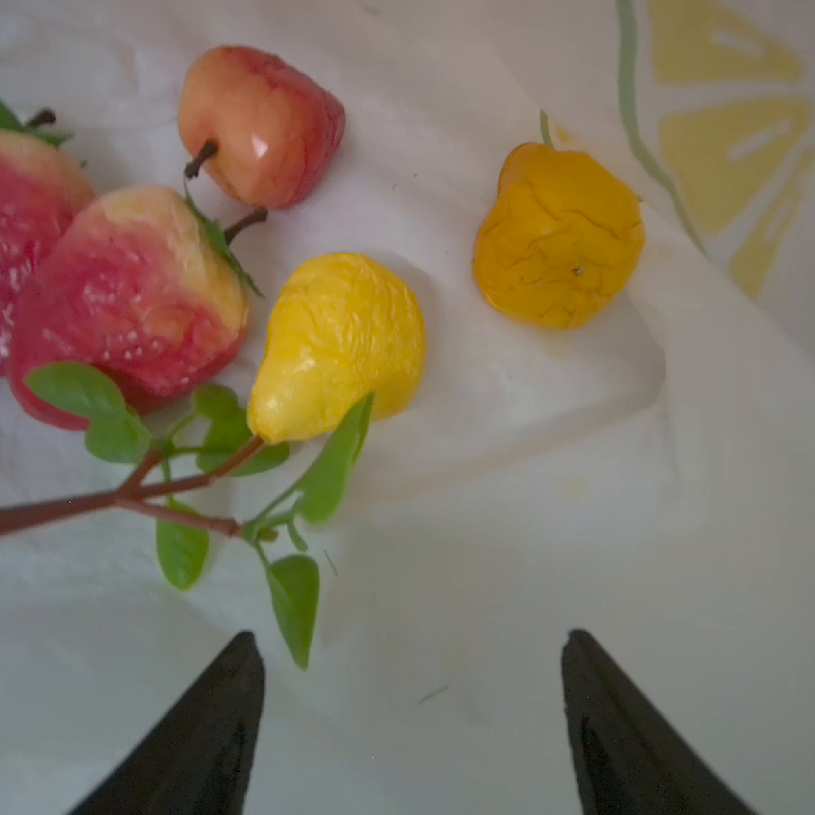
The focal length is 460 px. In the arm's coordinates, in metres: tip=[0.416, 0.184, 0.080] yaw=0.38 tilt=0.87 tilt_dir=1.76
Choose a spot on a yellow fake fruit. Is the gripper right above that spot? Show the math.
Yellow fake fruit: pixel (345, 332)
Going straight down, the gripper lands at: (362, 631)
Gap right in the image ≈ -0.013 m
Gap up in the image ≈ 0.083 m
Image right, in the arm's axes = (cos(yaw), sin(yaw)) = (cos(0.38), sin(0.38)) = (0.929, 0.371)
Image up, in the arm's axes = (-sin(yaw), cos(yaw)) = (-0.371, 0.929)
Move = gap right × image right + gap up × image up = -0.013 × (0.929, 0.371) + 0.083 × (-0.371, 0.929) = (-0.043, 0.072) m
Target = tip + move = (0.416, 0.184) + (-0.043, 0.072) = (0.373, 0.256) m
Distance to move = √((-0.043)² + 0.072²) = 0.084 m
Lined up (within 0.02 m)? 0.084 ≥ 0.02, so no
